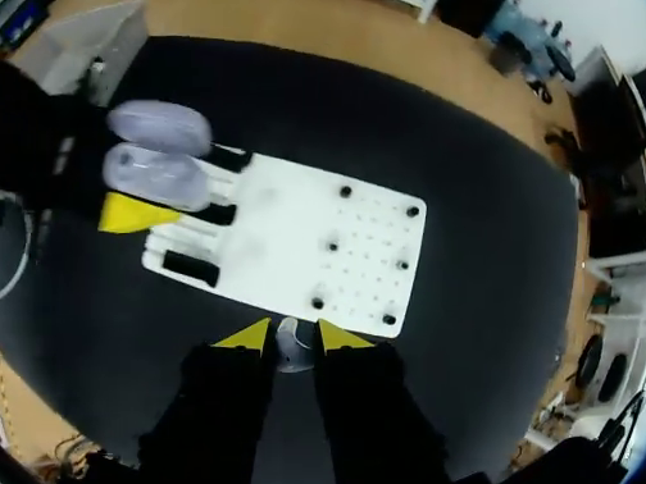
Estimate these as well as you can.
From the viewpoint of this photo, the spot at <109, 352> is 24.1 centimetres away.
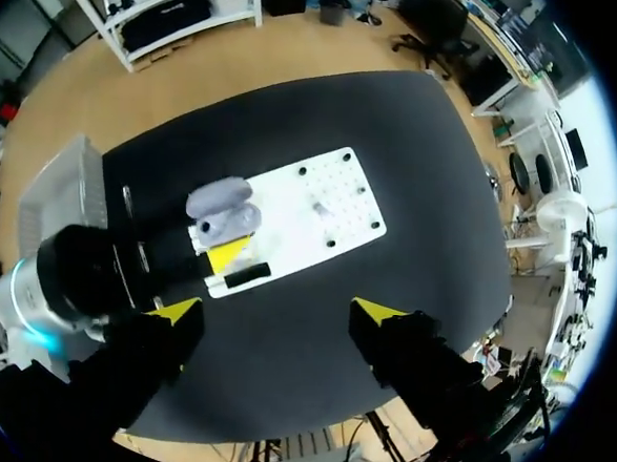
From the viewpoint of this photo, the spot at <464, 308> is 37.8 centimetres away.
